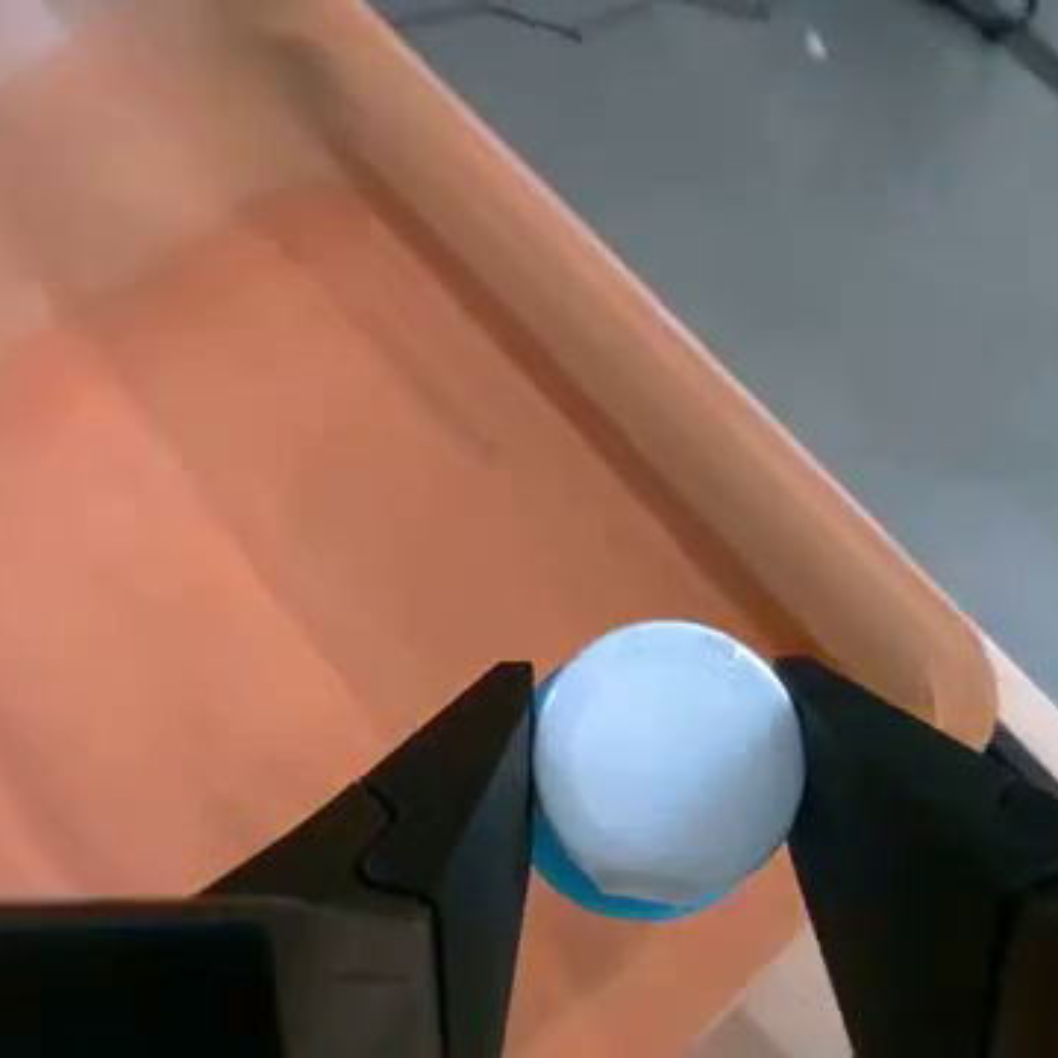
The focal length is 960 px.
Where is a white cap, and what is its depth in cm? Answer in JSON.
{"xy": [665, 736], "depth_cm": 8.9}
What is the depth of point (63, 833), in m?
0.22
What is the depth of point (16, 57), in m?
0.30
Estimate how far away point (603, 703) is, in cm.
9.1
